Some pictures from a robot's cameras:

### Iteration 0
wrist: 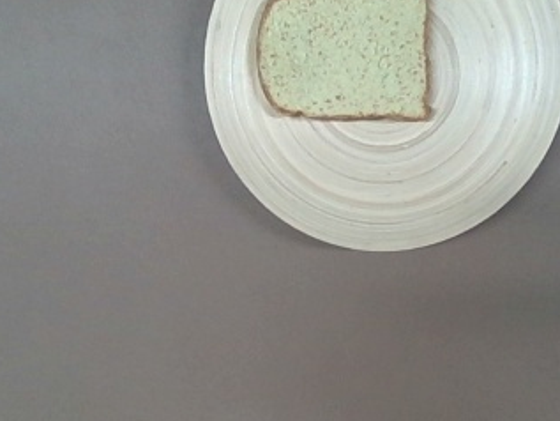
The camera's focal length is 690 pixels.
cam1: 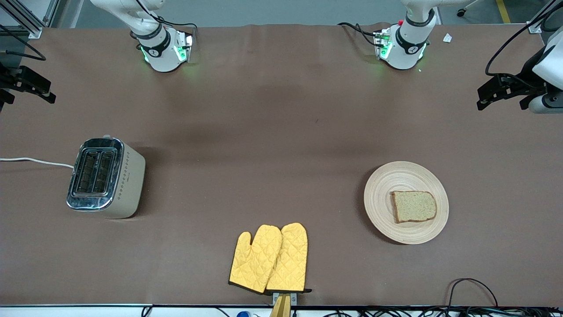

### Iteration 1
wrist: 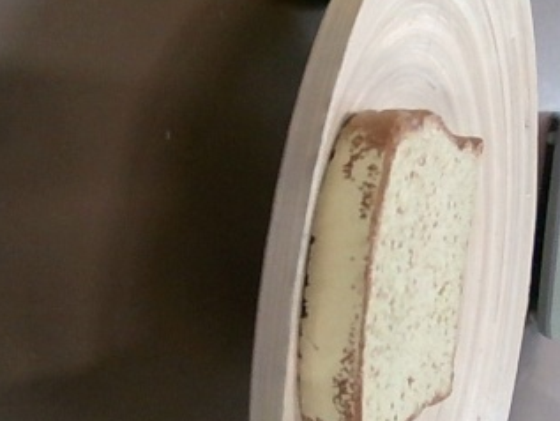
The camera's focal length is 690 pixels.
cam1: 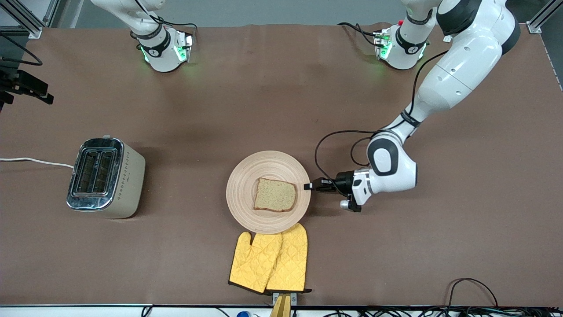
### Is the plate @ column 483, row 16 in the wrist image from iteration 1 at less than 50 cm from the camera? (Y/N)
Y

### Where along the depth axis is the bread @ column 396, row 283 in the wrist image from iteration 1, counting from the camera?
Approximately 18.2 cm

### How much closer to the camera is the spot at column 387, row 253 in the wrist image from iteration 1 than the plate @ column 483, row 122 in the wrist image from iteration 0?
40.8 cm

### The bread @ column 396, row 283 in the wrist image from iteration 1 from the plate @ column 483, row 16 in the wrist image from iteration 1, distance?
Approximately 15.1 cm

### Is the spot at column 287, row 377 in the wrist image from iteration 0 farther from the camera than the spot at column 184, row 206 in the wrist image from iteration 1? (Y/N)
Y

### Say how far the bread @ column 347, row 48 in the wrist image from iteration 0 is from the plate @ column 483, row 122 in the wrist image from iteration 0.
Approximately 13.2 cm

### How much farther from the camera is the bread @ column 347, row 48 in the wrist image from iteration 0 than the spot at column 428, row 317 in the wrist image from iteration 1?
36.0 cm

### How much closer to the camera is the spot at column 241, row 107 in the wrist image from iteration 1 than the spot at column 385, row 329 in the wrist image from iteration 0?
39.0 cm

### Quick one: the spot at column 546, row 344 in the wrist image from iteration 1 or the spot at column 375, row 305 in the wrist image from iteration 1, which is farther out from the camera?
The spot at column 546, row 344 in the wrist image from iteration 1

